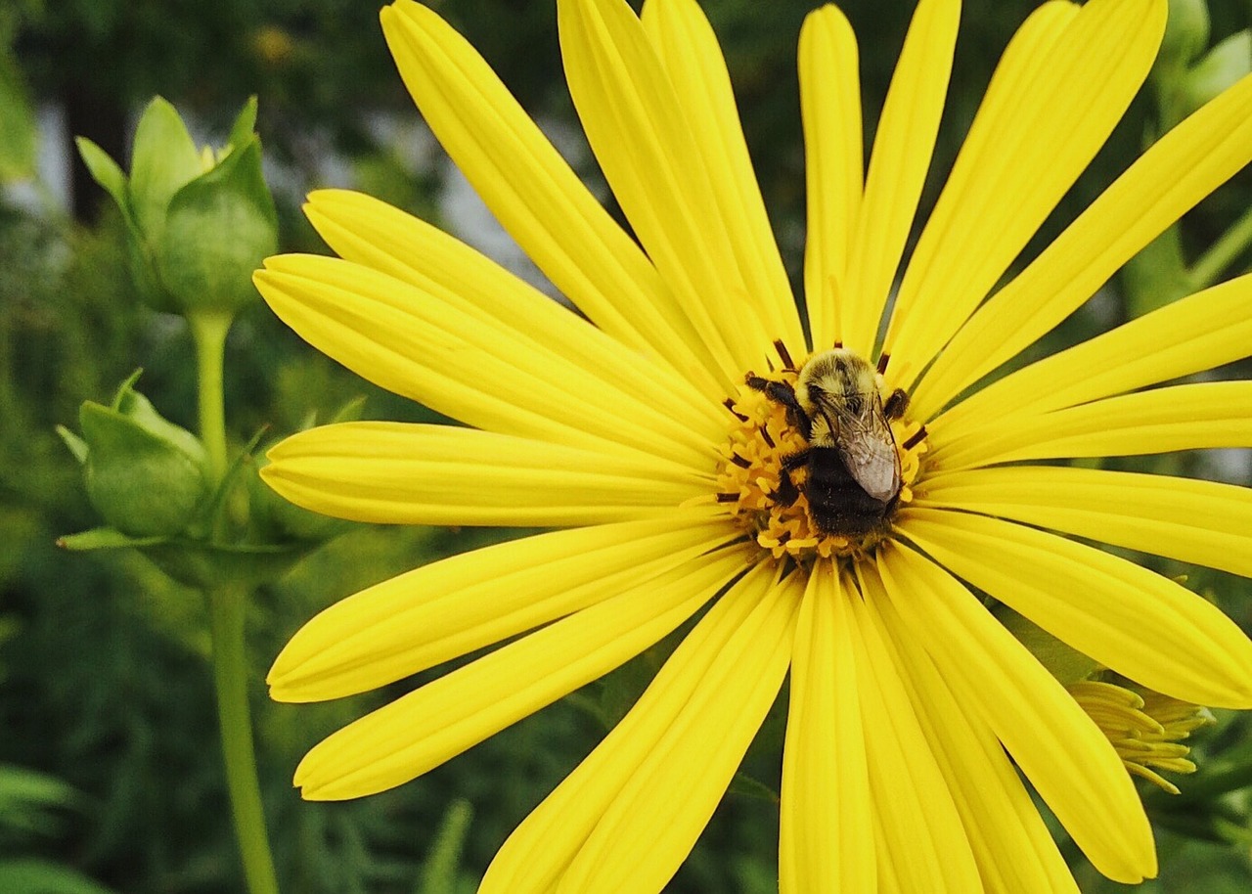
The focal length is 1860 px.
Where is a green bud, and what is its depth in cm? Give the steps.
Pixel: (191, 211)
Opposite edges: (153, 102), (228, 312)
Span in the image = sqrt((228 - 153)^2 + (312 - 102)^2) = 223 px
Real span ≈ 1.7 cm
Depth = focal length * real span / span in the image = 1860 * 1.7 / 223 = 14.2 cm
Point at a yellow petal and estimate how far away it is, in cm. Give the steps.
Pixel: (478, 603)
Opposite edges: (268, 678), (723, 523)
Span in the image = sqrt((723 - 268)^2 + (678 - 523)^2) = 481 px
Real span ≈ 3.1 cm
Depth = focal length * real span / span in the image = 1860 * 3.1 / 481 = 12.0 cm
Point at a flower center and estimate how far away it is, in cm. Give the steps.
Pixel: (818, 457)
Opposite edges: (782, 558), (855, 354)
Span in the image = sqrt((855 - 782)^2 + (558 - 354)^2) = 217 px
Real span ≈ 1.6 cm
Depth = focal length * real span / span in the image = 1860 * 1.6 / 217 = 13.7 cm
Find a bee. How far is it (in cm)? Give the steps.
Pixel: (841, 443)
Opposite edges: (824, 351), (859, 536)
Span in the image = sqrt((859 - 824)^2 + (536 - 351)^2) = 188 px
Real span ≈ 1.4 cm
Depth = focal length * real span / span in the image = 1860 * 1.4 / 188 = 13.9 cm
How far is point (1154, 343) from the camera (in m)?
0.123
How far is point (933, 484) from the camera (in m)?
0.135
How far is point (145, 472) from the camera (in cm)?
12.9
